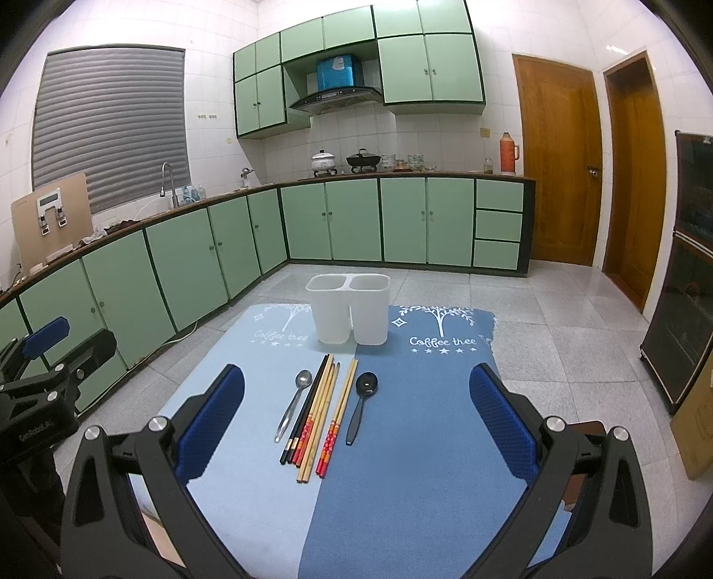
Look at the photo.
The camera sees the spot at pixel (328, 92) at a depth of 6 ft.
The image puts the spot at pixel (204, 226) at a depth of 5 ft.
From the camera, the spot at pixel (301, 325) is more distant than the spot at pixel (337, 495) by 1 ft.
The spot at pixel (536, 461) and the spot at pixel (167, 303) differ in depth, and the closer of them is the spot at pixel (536, 461).
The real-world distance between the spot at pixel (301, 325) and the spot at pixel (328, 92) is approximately 7 ft.
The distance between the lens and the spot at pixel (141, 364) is 4 ft.
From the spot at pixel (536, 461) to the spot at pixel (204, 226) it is 6 ft.
